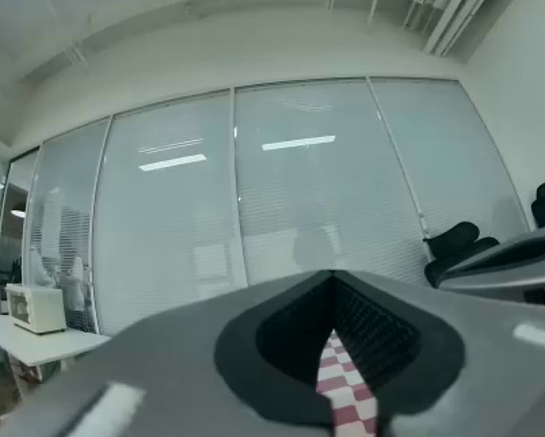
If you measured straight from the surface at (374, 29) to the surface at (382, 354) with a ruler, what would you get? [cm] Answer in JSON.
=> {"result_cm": 244.2}
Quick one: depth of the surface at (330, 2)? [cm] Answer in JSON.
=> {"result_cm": 133.0}
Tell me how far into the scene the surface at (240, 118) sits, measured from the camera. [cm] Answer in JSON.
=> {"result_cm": 127.3}
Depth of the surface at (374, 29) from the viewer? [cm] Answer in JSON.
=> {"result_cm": 128.6}
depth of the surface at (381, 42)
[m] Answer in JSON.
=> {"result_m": 1.254}
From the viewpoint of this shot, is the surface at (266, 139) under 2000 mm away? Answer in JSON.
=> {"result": true}
